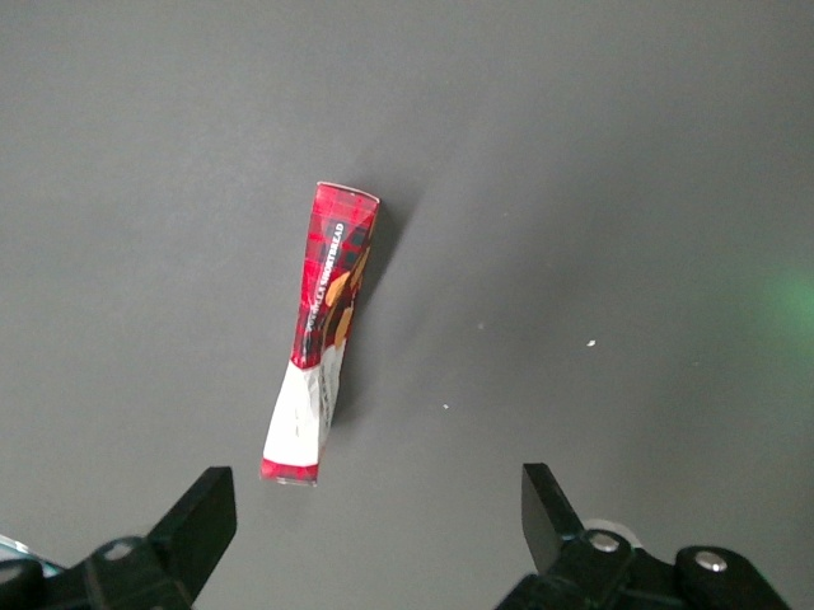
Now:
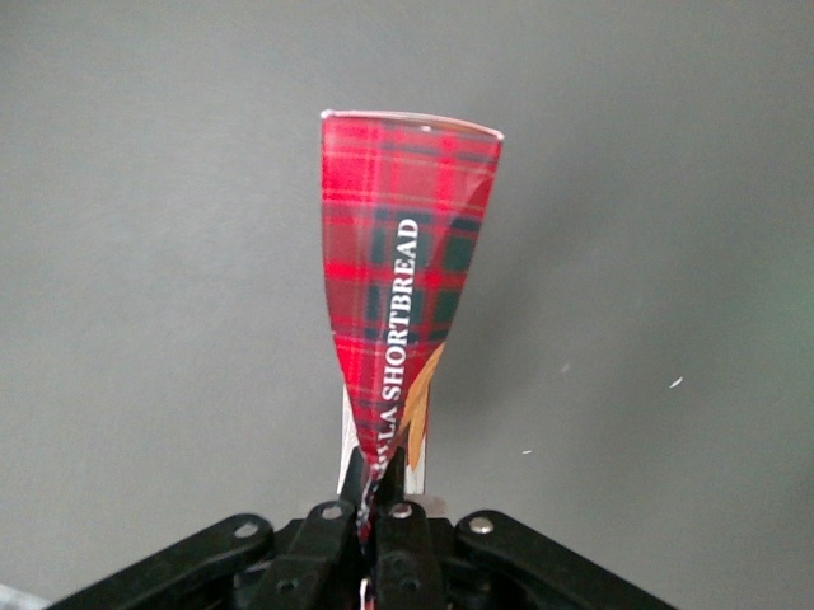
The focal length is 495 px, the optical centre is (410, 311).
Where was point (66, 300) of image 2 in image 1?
[11, 252]
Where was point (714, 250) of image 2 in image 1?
[624, 217]
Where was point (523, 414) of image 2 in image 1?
[442, 371]
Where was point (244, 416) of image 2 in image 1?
[178, 364]
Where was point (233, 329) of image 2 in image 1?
[165, 283]
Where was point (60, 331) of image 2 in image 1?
[6, 281]
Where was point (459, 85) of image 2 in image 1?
[371, 57]
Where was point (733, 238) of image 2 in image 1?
[643, 205]
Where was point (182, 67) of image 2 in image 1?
[112, 39]
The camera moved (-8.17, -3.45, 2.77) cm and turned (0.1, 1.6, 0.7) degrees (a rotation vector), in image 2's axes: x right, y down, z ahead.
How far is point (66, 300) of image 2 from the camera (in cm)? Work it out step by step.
In image 1: (11, 252)
Lens distortion: small
Corrected for the turn = (11, 252) rotated by (-0.1, -1.6, -0.7) degrees = (-13, 257)
Shift in x = -13 − 66 = -79 px
Pixels from centre = -13 − 410 = -423 px
Depth = (focal length × move right − pixels from centre × move ahead) / shift = (495 × (-8.17) − (-423) × 2.77) / (-79) = (-4044.15 − (-1171.71)) / (-79) = -2872.44 / (-79) = 36.4 cm
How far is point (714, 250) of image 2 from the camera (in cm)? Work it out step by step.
In image 1: (624, 217)
Lens distortion: small
Corrected for the turn = (624, 217) rotated by (-0.1, -1.6, -0.7) degrees = (607, 216)
Shift in x = 607 − 714 = -107 px
Pixels from centre = 607 − 410 = 197 px
Depth = (focal length × move right − pixels from centre × move ahead) / shift = (495 × (-8.17) − 197 × 2.77) / (-107) = (-4044.15 − 545.69) / (-107) = -4589.84 / (-107) = 42.9 cm
